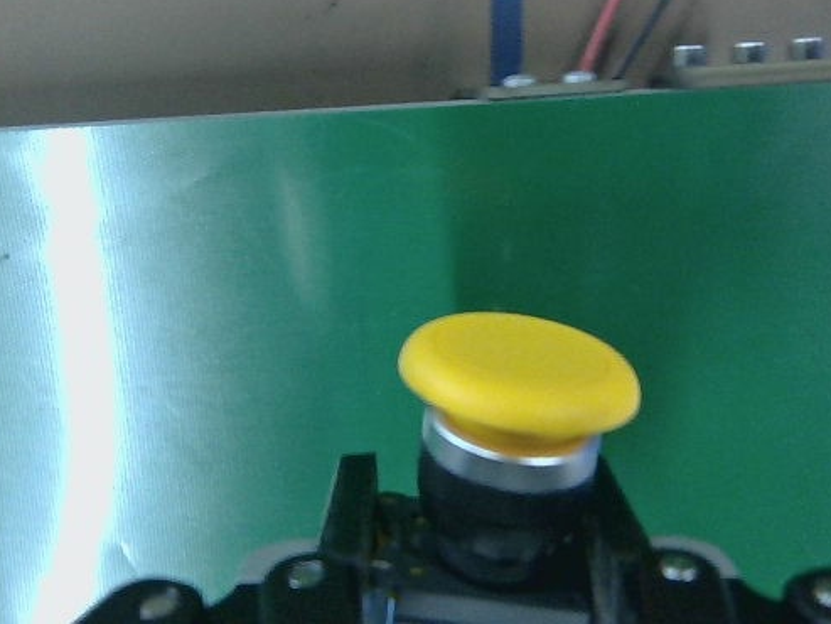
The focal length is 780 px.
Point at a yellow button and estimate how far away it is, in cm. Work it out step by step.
Position in the image: (520, 383)
Edges: (403, 345), (627, 420)
Size in the image = √((627 - 403)² + (420 - 345)²) = 236 px
Real size ≈ 4.2 cm
Distance from the camera = focal length · real size / size in the image = 780 · 4.2 / 236 = 13.9 cm
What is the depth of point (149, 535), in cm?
20.9
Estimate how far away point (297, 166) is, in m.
0.191
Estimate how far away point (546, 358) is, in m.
0.145
